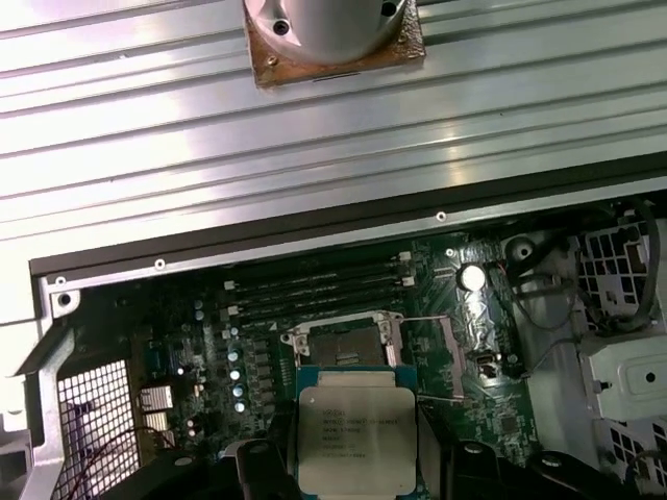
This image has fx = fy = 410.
Prompt: Which sits in front relative to the camera, the surface at (x=255, y=235) or the surface at (x=596, y=51)? Return JSON.
Response: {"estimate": "surface at (x=255, y=235)"}

Prompt: Distance, the surface at (x=569, y=26) to the surface at (x=255, y=235)? Measure in centimetres. Return JSON.
Response: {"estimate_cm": 36}

Prompt: How far is the surface at (x=164, y=296) away from the surface at (x=484, y=260)? Measure in centimetres. Return JSON.
Response: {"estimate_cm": 27}

Prompt: The surface at (x=186, y=184) and the surface at (x=596, y=51): distance? Measure in centimetres. Return JSON.
Response: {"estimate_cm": 38}

